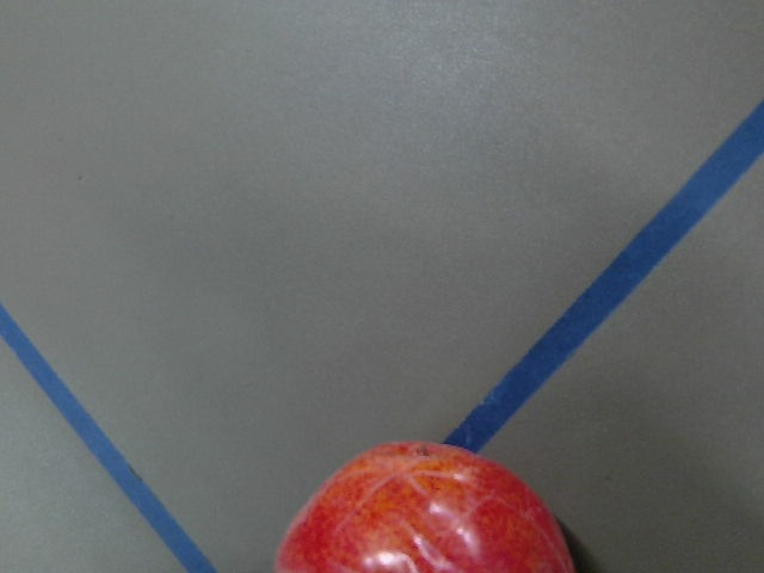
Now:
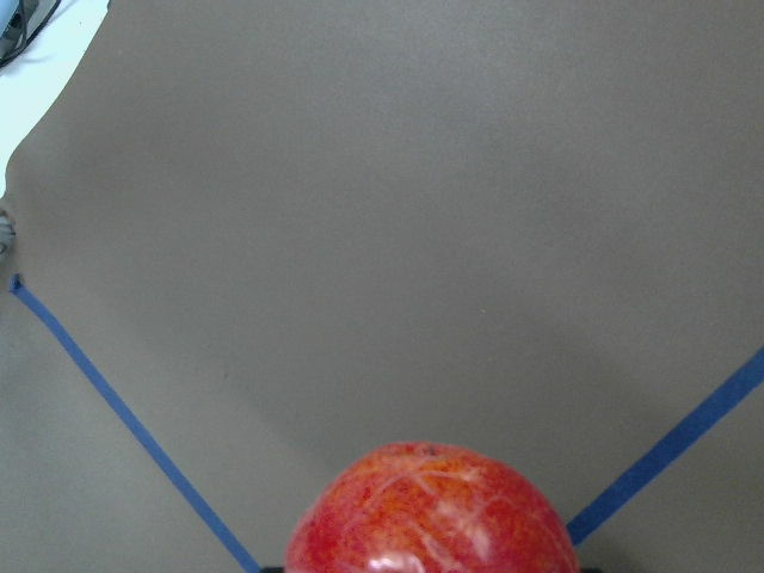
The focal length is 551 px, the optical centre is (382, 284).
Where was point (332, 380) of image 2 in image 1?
[220, 161]
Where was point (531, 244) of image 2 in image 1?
out of view
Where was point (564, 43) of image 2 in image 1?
out of view
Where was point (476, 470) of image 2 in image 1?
moved
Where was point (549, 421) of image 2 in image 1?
[526, 172]
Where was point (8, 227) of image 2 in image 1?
out of view
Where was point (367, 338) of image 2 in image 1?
[268, 94]
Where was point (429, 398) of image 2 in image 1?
[353, 165]
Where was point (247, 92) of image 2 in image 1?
out of view
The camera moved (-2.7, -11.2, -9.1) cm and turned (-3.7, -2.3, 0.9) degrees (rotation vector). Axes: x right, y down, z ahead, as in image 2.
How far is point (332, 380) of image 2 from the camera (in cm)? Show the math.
Same point in image 1: (220, 161)
Lens distortion: small
Corrected for the turn = (220, 161) rotated by (3.7, 2.3, -0.9) degrees = (239, 127)
Shift in y = 127 - 380 = -253 px
Pixels from centre = 127 - 284 = -157 px
Depth = (focal length · move down - pixels from centre · move ahead) / shift = (551 · (-11.2) - (-157) · (-9.1)) / (-253) = (-6171.2 - 1428.7) / (-253) = -7599.9 / (-253) = 30.0 cm
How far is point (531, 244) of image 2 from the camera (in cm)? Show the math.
Same point in image 1: out of view, so can't triangulate
Depth by eye ≈ 26.1 cm
